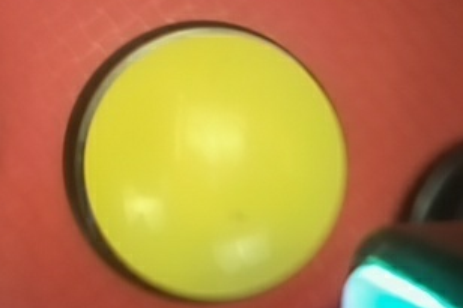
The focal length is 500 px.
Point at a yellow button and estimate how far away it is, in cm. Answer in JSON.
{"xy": [212, 158], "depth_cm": 12.9}
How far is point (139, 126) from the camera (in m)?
0.131
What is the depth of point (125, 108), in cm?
13.2
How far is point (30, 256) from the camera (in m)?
0.161
